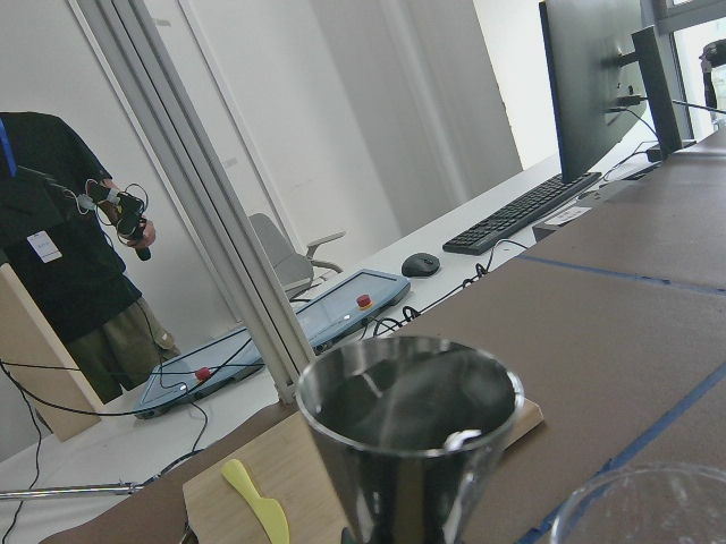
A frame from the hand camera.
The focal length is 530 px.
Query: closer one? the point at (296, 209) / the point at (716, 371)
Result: point at (716, 371)
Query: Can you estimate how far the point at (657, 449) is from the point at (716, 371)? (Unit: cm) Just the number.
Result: 10.9
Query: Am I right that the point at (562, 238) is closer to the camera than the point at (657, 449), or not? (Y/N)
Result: N.
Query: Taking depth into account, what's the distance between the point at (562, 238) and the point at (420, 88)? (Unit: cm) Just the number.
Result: 181.9
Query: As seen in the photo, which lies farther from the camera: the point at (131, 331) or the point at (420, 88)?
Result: point at (420, 88)
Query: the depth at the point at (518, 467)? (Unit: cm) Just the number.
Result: 45.2
